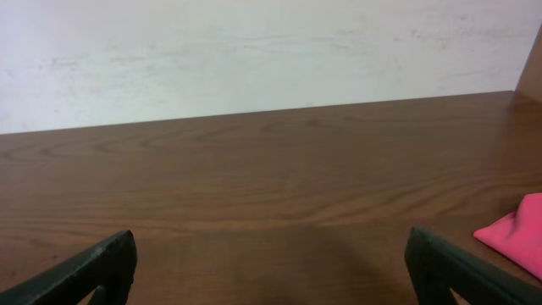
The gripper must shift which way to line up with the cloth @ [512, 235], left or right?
right
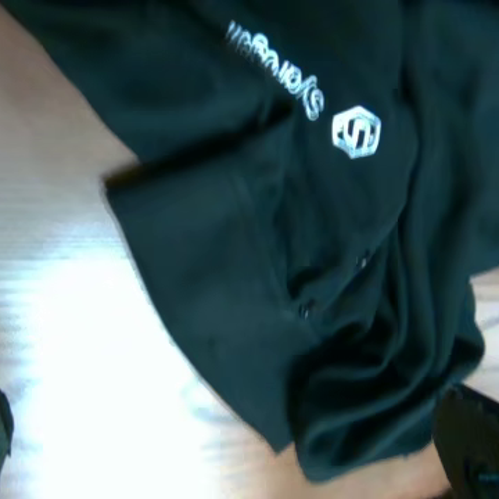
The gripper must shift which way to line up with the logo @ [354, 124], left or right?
right
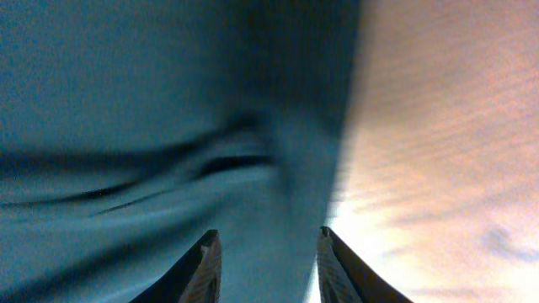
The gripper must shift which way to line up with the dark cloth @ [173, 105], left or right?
left
